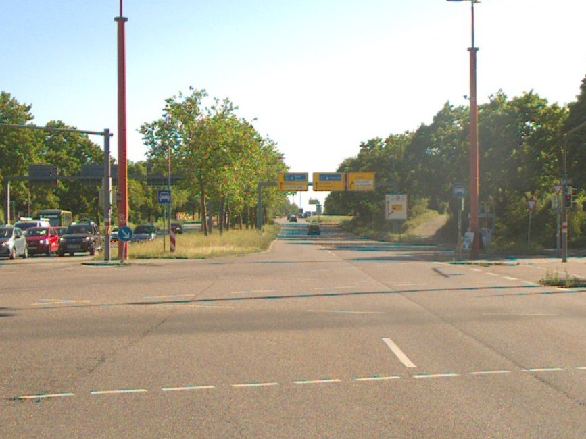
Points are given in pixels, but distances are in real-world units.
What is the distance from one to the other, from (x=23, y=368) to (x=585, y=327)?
899 cm

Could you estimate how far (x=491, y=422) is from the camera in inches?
351

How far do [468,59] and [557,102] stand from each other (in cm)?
2021

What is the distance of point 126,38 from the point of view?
48.0 metres

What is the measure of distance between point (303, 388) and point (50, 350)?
4.32m

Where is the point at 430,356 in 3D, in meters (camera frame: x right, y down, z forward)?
(1.65, 1.58, 13.12)

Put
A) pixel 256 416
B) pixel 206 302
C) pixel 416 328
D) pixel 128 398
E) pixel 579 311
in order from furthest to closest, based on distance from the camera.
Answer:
pixel 206 302
pixel 579 311
pixel 416 328
pixel 128 398
pixel 256 416

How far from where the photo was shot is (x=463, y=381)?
1121cm

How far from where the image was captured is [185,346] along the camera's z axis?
1416 centimetres

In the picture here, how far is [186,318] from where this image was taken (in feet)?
59.9

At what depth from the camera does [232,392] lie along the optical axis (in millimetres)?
10394

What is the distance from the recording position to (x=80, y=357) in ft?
42.9

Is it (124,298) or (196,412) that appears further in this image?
(124,298)

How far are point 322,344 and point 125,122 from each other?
34.8 meters

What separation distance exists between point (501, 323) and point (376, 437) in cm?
997

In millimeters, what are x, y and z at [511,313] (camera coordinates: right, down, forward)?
(3922, 1612, 19649)

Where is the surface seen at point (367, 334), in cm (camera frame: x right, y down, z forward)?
(108, 160, 1589)

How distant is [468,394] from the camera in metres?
10.5

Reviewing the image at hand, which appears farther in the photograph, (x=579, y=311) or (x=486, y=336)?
(x=579, y=311)

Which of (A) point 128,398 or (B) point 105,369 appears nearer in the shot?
(A) point 128,398

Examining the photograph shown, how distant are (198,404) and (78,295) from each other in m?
15.1

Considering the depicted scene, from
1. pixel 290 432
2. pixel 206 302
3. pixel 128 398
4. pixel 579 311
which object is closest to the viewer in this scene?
pixel 290 432

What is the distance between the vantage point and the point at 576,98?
71068 millimetres
